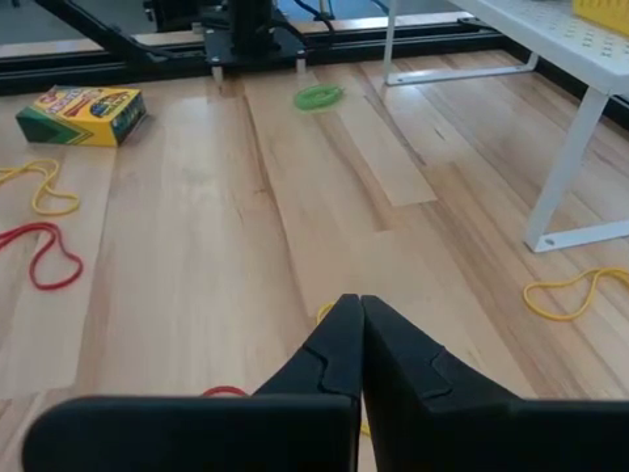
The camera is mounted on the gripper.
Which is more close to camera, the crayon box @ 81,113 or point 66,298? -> point 66,298
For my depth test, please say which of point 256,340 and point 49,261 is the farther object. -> point 49,261
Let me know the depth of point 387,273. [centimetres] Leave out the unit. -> 29.9
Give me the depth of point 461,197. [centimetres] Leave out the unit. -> 36.3
